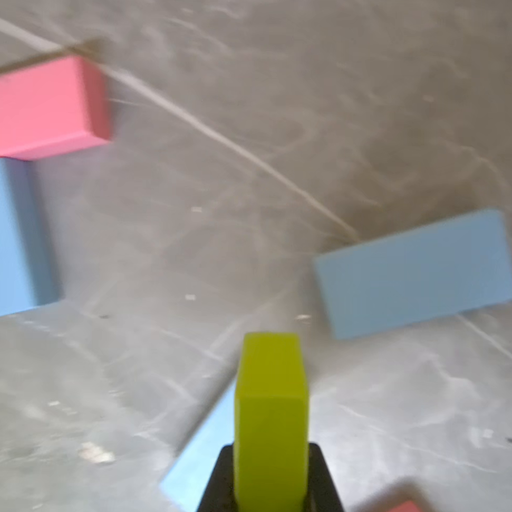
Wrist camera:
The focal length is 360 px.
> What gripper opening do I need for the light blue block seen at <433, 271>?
about 2.9 cm
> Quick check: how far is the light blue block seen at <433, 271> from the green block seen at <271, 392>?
about 8.0 cm
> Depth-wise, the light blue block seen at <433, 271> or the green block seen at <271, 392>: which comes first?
the green block
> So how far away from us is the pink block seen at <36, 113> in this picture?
about 14.0 cm
